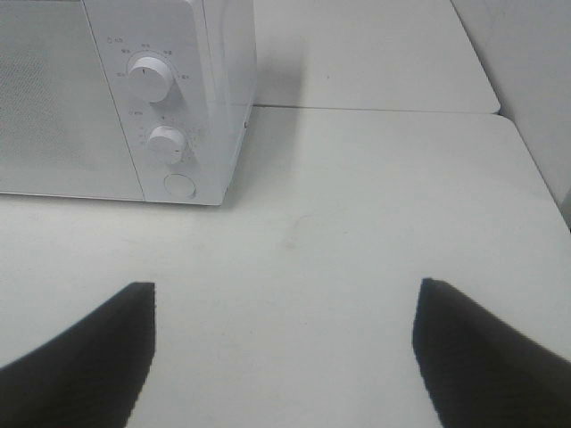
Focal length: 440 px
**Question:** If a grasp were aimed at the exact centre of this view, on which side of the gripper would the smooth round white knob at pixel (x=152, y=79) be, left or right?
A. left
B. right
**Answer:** A. left

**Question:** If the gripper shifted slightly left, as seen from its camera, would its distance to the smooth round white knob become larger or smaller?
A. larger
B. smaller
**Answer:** B. smaller

